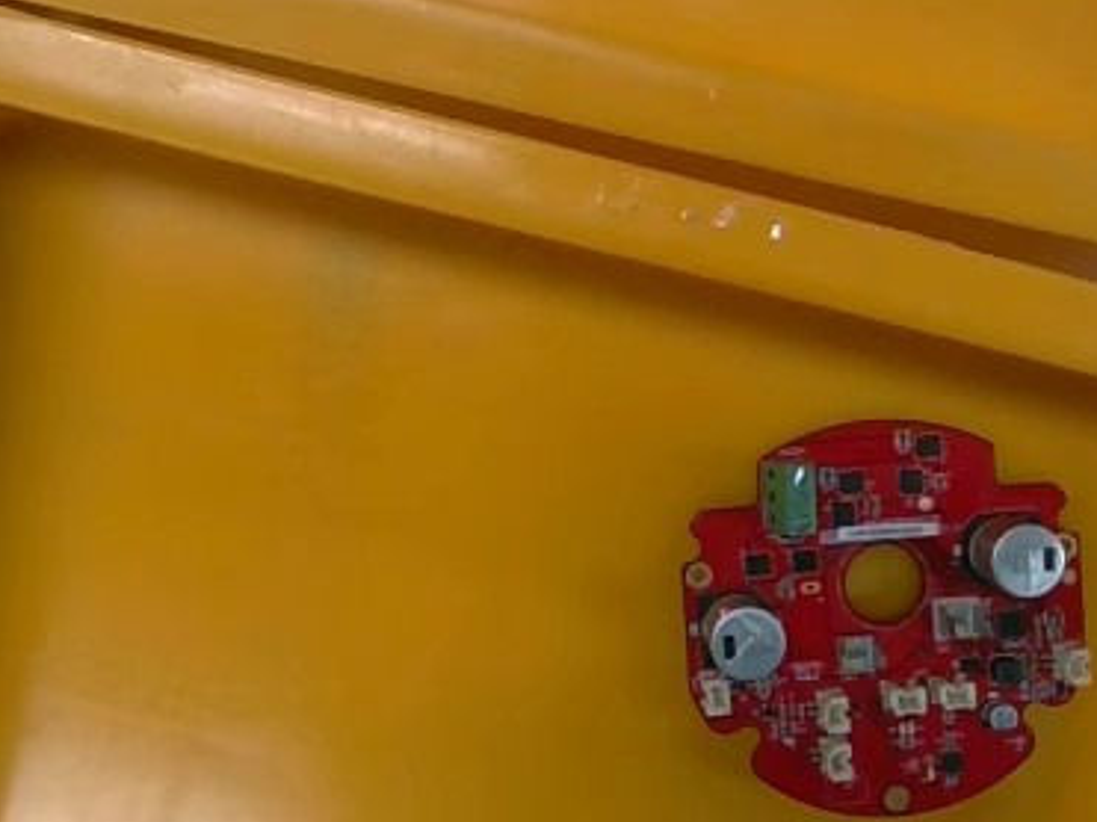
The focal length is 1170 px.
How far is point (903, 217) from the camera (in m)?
0.193
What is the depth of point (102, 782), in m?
0.284
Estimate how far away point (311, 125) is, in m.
0.189
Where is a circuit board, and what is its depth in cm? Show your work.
Pixel: (882, 616)
Opposite edges: (868, 420), (901, 815)
Size in pixels = sqrt((901 - 868)**2 + (815 - 420)**2) = 396 px
Actual size ~ 9.2 cm
Depth = focal length * actual size / size in pixels = 1170 * 9.2 / 396 = 27.2 cm
